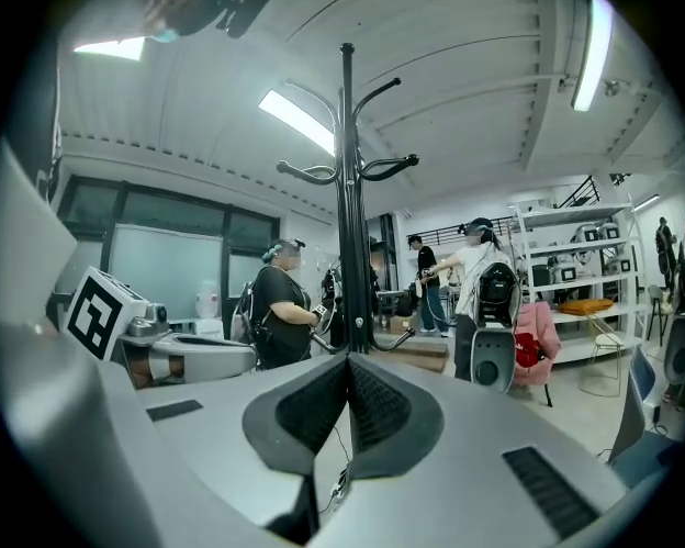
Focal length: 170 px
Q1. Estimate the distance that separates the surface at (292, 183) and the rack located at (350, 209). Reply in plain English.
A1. Straight-line distance, the surface at (292, 183) to the rack located at (350, 209): 2.68 metres.

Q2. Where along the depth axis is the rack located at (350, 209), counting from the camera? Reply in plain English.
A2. The estimated depth of the rack located at (350, 209) from the camera is 0.28 metres.

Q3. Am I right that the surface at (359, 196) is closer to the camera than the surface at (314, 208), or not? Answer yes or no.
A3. Yes.

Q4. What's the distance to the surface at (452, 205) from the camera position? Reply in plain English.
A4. Along the camera's viewing axis, the surface at (452, 205) is 5.31 metres out.

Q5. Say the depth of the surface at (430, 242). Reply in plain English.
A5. The depth of the surface at (430, 242) is 6.03 metres.

